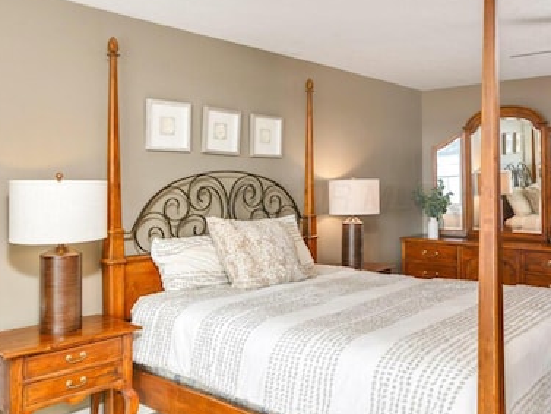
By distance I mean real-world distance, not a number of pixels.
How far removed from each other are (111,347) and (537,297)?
2.26m

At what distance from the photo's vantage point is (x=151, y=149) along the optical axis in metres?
3.64

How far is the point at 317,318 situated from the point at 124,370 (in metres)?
1.09

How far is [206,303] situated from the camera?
9.70 ft

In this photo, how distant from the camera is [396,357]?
2.05m

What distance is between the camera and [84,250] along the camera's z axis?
133 inches

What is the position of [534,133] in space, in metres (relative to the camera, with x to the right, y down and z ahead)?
(2.49, -0.70, 5.03)

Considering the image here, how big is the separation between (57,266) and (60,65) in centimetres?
117

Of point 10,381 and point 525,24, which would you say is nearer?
point 10,381

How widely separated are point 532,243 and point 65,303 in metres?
3.99

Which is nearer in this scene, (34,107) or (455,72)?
(34,107)

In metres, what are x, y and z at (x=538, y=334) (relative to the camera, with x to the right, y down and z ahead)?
(1.14, 0.55, 2.28)

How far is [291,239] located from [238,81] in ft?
4.10

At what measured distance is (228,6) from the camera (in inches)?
128

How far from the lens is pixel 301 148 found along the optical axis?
15.1 feet

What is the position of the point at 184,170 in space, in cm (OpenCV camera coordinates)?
(-60, -25, 382)

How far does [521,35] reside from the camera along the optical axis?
141 inches

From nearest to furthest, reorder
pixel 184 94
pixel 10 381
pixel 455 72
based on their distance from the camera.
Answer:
pixel 10 381, pixel 184 94, pixel 455 72

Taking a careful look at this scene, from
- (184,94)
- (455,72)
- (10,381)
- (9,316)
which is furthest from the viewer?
(455,72)

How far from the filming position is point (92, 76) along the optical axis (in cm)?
338

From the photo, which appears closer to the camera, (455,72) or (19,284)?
(19,284)

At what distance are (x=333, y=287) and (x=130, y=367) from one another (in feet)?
3.99

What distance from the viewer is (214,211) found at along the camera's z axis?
3975 mm
